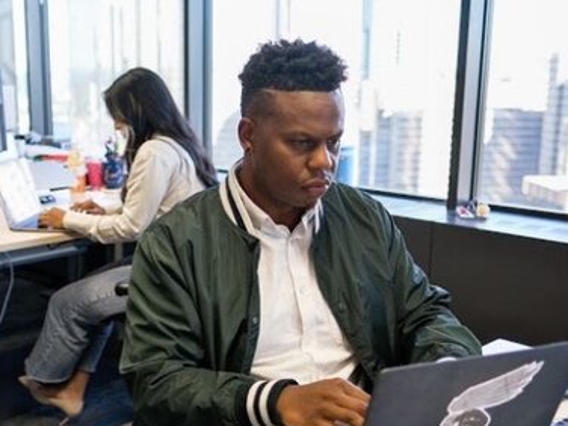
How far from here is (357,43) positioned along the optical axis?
3305 mm

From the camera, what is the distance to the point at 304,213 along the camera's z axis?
1447 mm

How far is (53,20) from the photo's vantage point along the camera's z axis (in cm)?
480

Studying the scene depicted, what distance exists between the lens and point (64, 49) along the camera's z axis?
4.79m

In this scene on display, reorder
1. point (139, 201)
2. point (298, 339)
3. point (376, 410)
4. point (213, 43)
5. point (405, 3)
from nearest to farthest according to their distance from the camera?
point (376, 410)
point (298, 339)
point (139, 201)
point (405, 3)
point (213, 43)

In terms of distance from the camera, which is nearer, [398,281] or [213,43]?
[398,281]

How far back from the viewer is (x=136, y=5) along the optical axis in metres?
4.28

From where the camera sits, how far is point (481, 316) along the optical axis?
253cm

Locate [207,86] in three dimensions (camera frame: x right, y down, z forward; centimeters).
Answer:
(-39, -65, 394)

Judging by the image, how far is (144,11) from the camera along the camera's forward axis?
4245 millimetres

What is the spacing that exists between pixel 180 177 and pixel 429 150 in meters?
1.00

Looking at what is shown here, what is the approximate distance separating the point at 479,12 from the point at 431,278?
3.16 feet

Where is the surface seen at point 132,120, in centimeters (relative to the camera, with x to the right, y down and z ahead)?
(-55, -34, 277)

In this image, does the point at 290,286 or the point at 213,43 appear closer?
the point at 290,286

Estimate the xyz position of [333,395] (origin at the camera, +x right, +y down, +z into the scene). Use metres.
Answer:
(0.07, 0.26, 1.10)

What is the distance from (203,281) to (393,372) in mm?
546

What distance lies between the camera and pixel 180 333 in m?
1.29

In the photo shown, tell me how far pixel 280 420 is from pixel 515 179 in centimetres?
196

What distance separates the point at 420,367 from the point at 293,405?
302mm

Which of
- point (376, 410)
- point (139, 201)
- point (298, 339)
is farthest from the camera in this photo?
point (139, 201)

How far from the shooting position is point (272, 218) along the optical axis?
1.43 m

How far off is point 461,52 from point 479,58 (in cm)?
7

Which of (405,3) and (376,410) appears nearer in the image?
(376,410)
